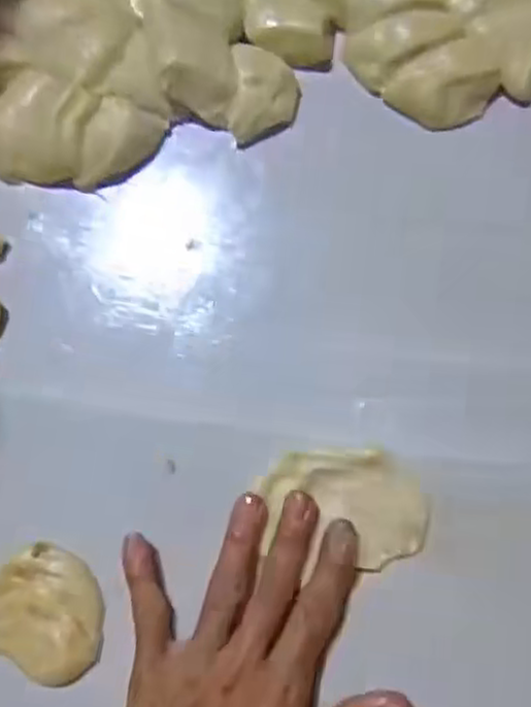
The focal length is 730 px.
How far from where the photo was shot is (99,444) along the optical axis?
42.2 centimetres

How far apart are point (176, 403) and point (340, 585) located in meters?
0.162

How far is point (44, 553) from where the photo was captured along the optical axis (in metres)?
0.354

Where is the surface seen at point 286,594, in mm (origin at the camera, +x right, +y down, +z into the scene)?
(10, 113, 338)

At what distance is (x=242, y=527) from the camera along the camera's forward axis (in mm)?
348

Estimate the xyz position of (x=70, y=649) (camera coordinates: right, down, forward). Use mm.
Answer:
(-92, 139, 341)

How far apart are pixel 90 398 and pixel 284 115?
19.1cm

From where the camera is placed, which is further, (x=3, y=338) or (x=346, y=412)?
(x=346, y=412)

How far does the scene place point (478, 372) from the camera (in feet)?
1.507

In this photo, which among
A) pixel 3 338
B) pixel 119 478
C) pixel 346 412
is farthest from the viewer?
pixel 346 412

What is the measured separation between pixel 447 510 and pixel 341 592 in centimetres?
13.3

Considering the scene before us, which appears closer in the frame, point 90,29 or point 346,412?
point 90,29

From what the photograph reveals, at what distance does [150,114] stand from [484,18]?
0.605ft

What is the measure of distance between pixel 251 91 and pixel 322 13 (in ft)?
0.188

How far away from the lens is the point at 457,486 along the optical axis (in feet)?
1.478

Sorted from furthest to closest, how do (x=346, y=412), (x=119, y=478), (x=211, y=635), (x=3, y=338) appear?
(x=346, y=412) → (x=119, y=478) → (x=3, y=338) → (x=211, y=635)

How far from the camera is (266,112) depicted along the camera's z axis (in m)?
0.389

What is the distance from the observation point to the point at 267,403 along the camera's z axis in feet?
1.548

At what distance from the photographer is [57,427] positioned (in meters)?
0.407

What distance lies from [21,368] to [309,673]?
8.47 inches

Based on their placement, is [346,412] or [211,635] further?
[346,412]

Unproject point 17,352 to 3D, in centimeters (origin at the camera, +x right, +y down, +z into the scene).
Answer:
(-13.2, 0.0, 39.3)

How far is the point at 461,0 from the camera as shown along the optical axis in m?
0.390
